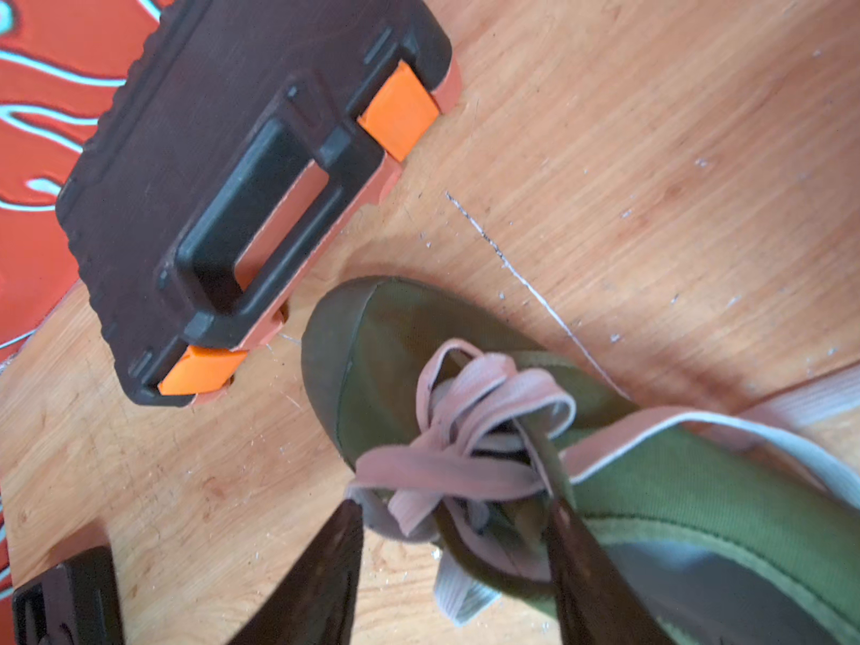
Operator: How far away does the green shoe sit from the point where this was shot? In centimetres, please.
Robot: 9.3 cm or so.
Operator: Say the move that gets the fingers lined up with the green shoe. In centimetres, please.
Robot: You'd go 10.5 cm right and 1.3 cm down.
